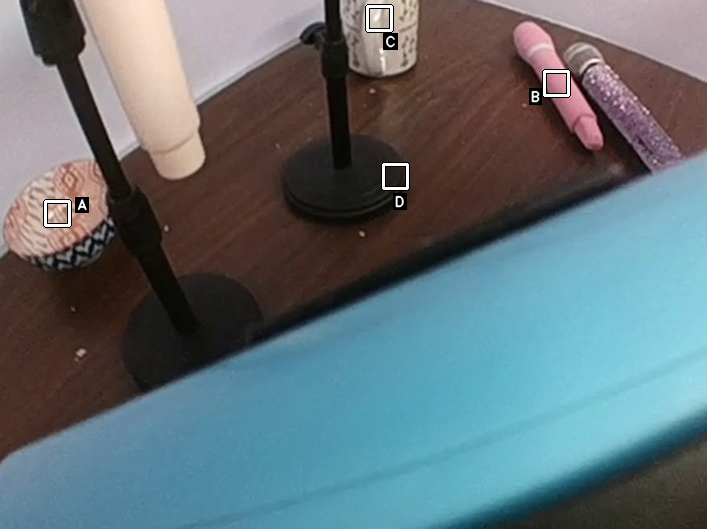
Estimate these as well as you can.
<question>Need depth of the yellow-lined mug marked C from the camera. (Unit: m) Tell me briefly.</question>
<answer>0.531 meters, roughly.</answer>
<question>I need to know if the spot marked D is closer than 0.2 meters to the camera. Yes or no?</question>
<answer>no</answer>
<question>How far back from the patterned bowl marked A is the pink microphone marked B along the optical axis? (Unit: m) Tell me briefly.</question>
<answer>Approximately 0.086 meters.</answer>
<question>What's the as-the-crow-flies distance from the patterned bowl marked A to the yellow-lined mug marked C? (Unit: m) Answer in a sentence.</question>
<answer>The distance is about 0.374 meters.</answer>
